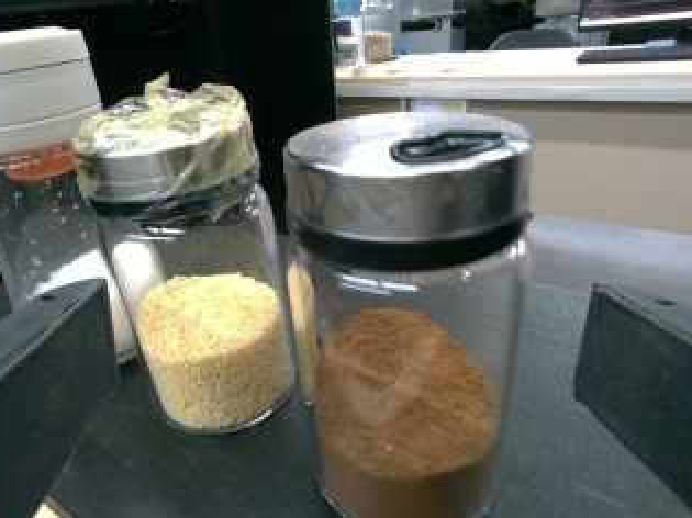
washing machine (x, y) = can't see any washing machine
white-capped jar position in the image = (25, 163)
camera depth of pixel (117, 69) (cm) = 124
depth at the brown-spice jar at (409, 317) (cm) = 10
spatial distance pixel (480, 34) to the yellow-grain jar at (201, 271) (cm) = 536
